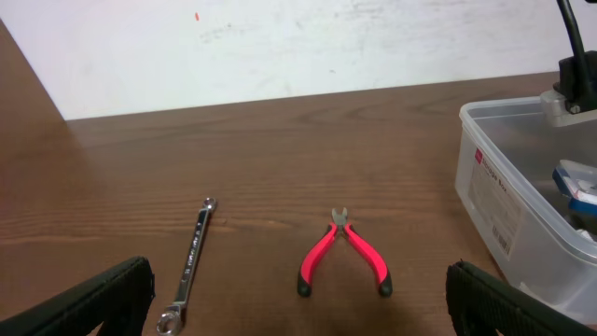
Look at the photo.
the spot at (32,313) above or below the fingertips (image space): below
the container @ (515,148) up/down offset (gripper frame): 52mm down
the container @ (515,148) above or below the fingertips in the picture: above
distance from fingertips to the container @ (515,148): 335mm
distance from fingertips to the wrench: 211mm
